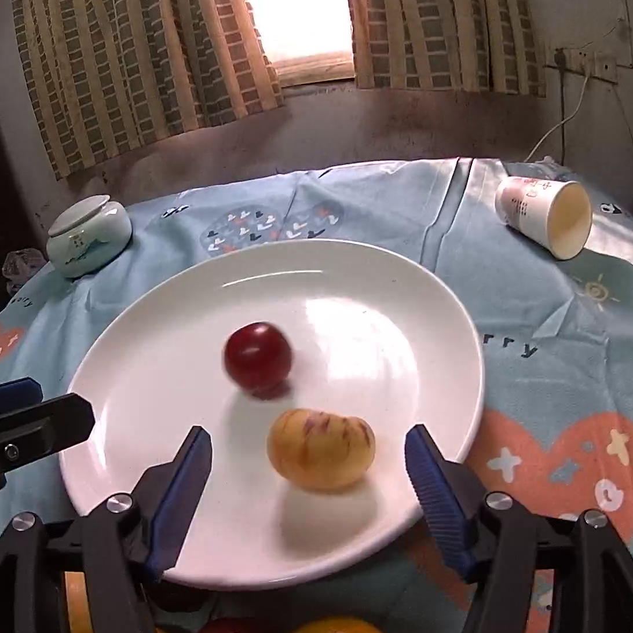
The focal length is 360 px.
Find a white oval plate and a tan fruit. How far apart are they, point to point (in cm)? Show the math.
White oval plate: pixel (387, 347), depth ≈ 21.6 cm
Tan fruit: pixel (316, 449), depth ≈ 13.9 cm
Gap across the image ≈ 6.0 cm
Depth gap = 21.6 - 13.9 = 7.7 cm
Straight-line distance = √(gap across the image² + depth gap²) = √(6.0² + 7.7²) = 9.8 cm
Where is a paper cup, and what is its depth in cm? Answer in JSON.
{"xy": [548, 212], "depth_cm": 22.8}
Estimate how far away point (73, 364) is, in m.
0.274
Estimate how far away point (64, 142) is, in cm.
88.3
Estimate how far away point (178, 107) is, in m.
0.704
